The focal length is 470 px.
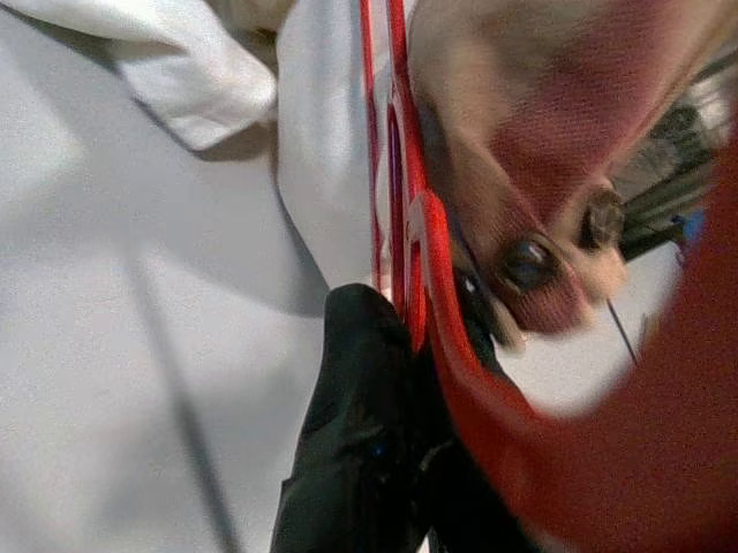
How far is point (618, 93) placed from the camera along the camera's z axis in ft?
0.24

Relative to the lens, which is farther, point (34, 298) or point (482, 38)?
point (34, 298)

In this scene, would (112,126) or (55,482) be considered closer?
(55,482)

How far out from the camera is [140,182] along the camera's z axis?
8.57 inches

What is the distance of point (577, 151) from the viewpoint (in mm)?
77

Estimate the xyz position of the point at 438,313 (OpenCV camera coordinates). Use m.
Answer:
(0.011, 0.006, 0.069)

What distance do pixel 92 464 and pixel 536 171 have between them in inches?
6.80

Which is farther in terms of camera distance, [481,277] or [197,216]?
[197,216]

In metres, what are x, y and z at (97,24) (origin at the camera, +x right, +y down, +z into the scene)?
(-0.107, -0.098, 0.189)

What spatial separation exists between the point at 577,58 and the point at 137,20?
182 mm

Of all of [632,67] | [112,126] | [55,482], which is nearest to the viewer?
[632,67]

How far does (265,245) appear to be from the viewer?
0.26 metres

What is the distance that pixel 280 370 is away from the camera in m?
0.23

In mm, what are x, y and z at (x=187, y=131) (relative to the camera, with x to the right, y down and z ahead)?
(-85, -67, 227)

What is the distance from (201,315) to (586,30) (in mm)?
190

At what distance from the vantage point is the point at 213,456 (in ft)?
0.64

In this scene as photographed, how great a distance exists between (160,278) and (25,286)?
5.0 cm

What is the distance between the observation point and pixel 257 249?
252mm

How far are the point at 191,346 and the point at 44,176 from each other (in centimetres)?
9.0

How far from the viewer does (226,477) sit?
0.20 metres

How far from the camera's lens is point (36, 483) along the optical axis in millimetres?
152

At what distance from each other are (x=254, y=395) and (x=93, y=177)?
119mm

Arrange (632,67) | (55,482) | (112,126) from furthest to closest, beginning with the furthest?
(112,126)
(55,482)
(632,67)
